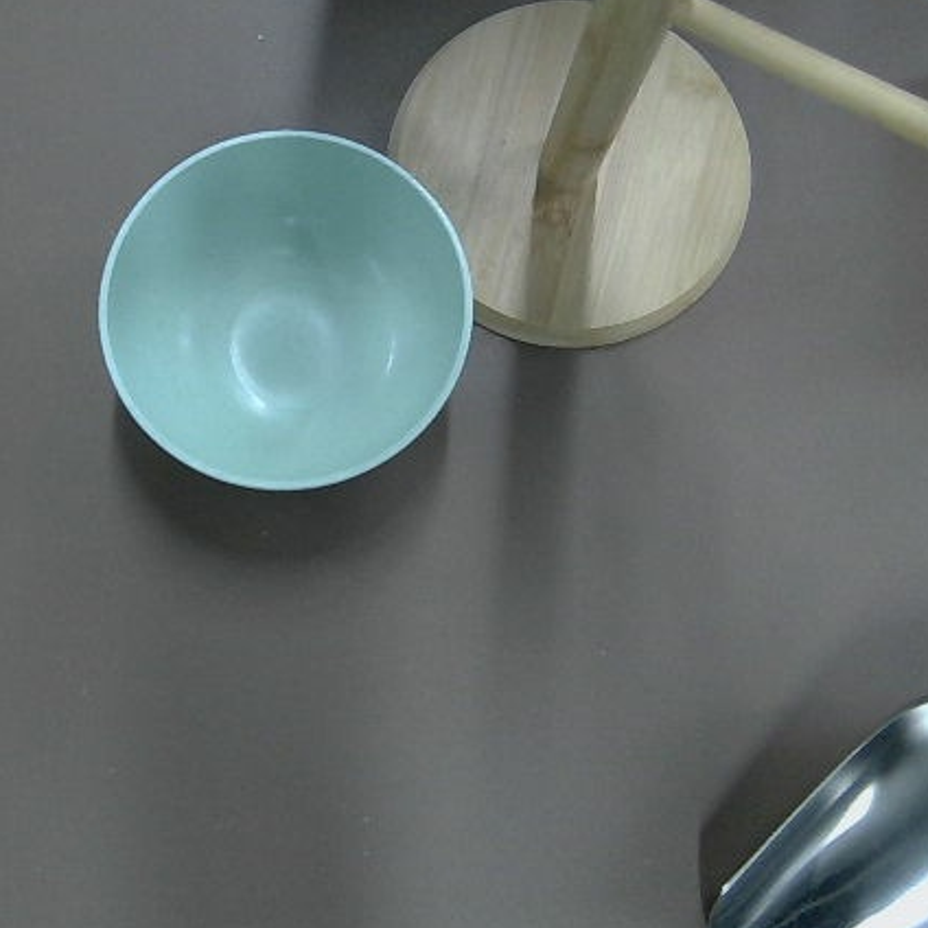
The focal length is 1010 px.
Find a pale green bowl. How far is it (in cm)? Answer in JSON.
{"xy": [285, 303], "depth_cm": 41.4}
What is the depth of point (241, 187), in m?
0.391
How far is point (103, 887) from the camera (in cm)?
38.4
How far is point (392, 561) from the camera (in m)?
0.403
